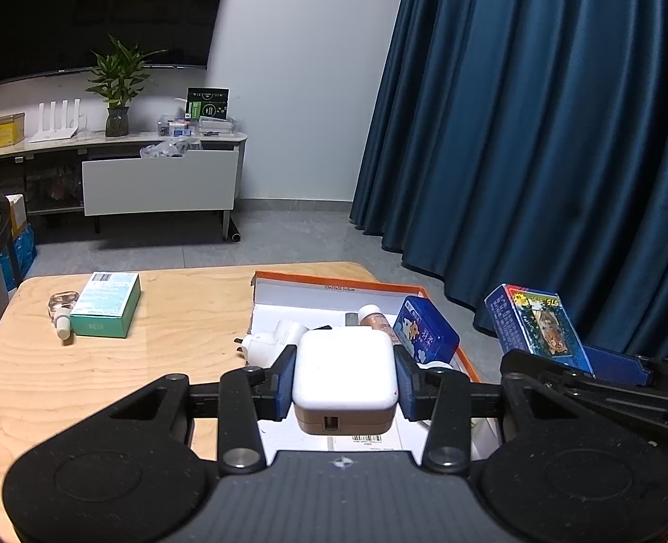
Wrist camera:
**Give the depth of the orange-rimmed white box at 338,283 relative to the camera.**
45.6 cm

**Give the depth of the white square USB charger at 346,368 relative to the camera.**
12.8 cm

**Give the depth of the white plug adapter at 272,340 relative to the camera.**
33.2 cm

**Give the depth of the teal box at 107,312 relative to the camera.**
33.8 cm

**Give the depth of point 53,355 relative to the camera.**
29.3 cm

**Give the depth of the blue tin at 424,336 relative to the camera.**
39.1 cm

